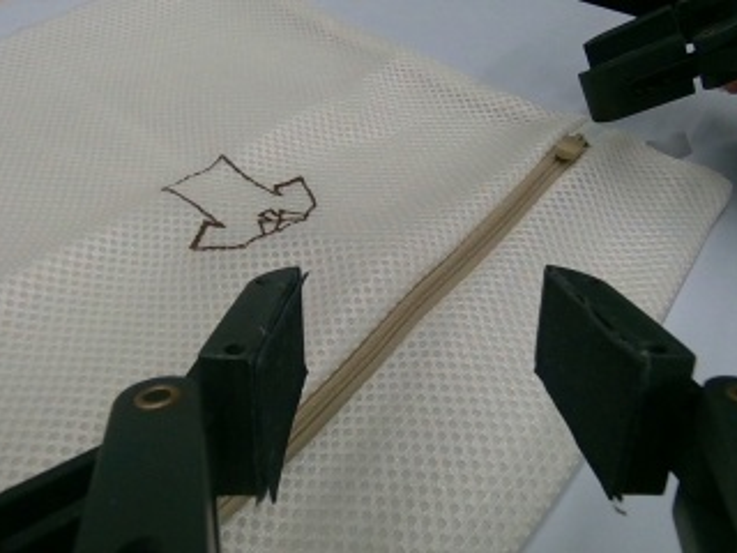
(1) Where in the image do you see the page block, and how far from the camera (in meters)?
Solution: I can't see the page block here.
